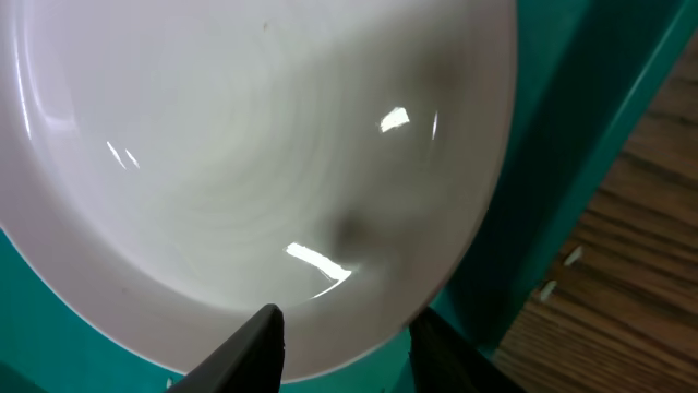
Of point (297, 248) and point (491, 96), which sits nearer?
point (491, 96)

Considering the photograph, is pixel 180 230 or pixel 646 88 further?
pixel 180 230

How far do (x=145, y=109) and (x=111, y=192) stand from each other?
37 mm

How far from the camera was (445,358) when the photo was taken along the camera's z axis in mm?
66

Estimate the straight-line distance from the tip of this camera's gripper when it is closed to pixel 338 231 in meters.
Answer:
0.03

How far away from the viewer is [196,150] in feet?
0.39

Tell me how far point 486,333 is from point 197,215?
0.10 m

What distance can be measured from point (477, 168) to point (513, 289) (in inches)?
1.52

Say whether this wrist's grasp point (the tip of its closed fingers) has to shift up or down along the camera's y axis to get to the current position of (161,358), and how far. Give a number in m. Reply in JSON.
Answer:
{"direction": "down", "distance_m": 0.026}

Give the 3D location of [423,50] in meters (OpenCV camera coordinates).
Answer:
(0.021, -0.038, 0.093)

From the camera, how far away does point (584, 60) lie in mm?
83

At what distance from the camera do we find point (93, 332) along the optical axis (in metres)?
0.17

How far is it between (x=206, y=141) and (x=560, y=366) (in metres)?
0.13

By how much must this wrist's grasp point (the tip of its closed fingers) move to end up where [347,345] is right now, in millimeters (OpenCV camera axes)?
(1, 12, 15)

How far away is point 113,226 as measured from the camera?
137 mm

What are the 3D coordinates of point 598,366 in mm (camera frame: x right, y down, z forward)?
(75, 51, 104)

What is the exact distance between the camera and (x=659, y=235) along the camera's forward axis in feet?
0.30

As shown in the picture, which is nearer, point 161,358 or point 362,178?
point 362,178

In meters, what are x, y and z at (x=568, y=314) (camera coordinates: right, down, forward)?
(0.065, 0.035, 0.103)

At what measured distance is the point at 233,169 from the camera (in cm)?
11.7

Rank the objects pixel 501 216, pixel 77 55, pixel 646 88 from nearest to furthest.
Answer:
pixel 646 88, pixel 501 216, pixel 77 55

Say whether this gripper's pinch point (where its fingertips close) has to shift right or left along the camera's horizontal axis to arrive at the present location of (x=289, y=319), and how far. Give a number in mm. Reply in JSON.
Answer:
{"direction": "left", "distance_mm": 19}

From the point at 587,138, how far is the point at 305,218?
80 millimetres

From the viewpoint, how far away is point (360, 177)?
10.6 centimetres

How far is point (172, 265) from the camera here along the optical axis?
134mm

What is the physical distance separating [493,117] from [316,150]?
0.05 meters

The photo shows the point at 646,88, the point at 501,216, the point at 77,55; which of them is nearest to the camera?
the point at 646,88
